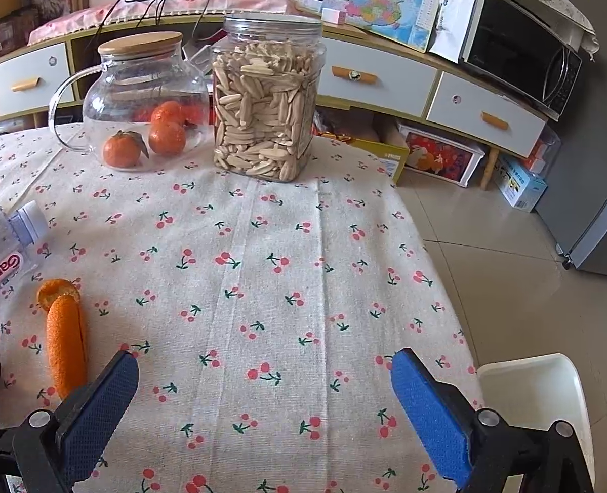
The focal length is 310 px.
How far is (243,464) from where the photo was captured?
13.0 centimetres

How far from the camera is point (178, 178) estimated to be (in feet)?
0.882

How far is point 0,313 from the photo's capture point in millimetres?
145

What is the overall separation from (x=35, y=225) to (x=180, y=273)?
0.417 ft

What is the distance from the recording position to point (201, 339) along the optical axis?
6.88 inches

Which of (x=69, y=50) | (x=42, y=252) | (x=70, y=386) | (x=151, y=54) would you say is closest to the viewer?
(x=70, y=386)

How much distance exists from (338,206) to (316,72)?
0.403ft

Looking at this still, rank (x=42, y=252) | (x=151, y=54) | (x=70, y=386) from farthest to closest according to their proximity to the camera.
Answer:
(x=151, y=54)
(x=42, y=252)
(x=70, y=386)

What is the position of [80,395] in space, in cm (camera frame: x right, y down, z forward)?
(-6.4, 4.3, 6.6)

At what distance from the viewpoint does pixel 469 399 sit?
0.180 metres

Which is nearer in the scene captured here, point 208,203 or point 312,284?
point 312,284

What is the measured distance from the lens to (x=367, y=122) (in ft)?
3.280

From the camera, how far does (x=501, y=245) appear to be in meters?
0.861

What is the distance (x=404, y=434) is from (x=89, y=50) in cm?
106.4

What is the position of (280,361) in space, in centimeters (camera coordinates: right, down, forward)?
(-1.3, 6.7, 17.5)

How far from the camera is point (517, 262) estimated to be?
0.821 metres

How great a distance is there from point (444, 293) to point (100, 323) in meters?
0.262

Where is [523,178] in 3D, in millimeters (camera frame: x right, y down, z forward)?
(879, -278, 992)

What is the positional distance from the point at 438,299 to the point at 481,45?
0.796m

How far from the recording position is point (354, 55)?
2.302ft

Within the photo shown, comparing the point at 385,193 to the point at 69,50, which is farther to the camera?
the point at 69,50

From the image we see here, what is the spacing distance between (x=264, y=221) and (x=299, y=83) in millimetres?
118

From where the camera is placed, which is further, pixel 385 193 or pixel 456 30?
pixel 456 30
